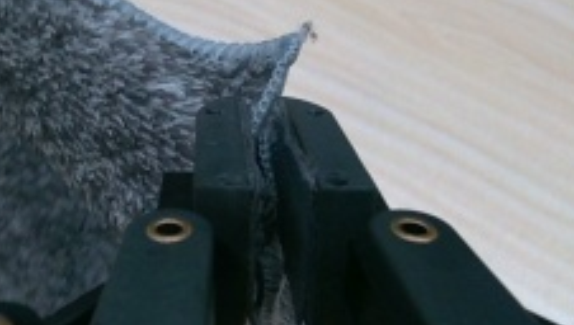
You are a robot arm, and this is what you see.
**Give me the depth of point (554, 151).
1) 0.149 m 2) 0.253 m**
2)

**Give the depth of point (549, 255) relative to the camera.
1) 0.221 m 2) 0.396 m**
1)

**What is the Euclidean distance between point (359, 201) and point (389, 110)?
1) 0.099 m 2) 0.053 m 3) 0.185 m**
3)

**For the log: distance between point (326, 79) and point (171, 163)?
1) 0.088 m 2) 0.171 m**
2)

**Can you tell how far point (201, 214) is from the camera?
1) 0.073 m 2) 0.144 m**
1)

